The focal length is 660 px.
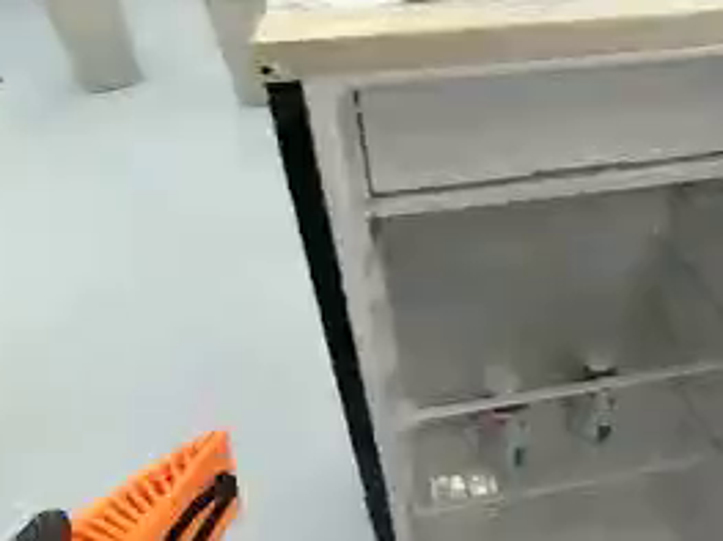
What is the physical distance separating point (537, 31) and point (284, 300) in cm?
115.2

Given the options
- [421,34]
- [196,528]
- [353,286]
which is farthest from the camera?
[353,286]

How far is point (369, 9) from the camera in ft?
1.285

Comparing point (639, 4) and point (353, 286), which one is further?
point (353, 286)

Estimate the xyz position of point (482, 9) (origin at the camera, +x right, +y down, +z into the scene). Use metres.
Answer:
(0.070, -0.148, 0.373)

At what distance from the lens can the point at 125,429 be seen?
4.034ft

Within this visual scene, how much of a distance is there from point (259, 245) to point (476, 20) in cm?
133.1

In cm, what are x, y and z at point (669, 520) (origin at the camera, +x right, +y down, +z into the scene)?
(43.3, 35.7, 85.1)

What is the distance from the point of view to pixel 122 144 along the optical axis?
221.4cm

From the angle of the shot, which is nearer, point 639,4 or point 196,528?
point 196,528

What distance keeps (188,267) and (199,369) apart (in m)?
0.355

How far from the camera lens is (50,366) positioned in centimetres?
139.5

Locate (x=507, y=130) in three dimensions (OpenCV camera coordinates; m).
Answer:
(0.107, -0.102, 0.472)

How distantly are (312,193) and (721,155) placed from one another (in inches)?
13.59

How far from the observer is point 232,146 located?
6.941 feet

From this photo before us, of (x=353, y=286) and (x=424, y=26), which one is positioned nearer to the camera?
(x=424, y=26)

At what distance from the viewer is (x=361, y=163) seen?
0.457m

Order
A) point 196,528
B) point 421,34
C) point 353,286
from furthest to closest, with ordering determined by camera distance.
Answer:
point 353,286 → point 421,34 → point 196,528

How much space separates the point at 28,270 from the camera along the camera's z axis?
66.65 inches

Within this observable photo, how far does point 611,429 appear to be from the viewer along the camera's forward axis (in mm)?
766

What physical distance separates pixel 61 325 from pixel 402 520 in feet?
3.680

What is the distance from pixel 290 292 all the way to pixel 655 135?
1.080 m

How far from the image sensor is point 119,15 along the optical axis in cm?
245.2
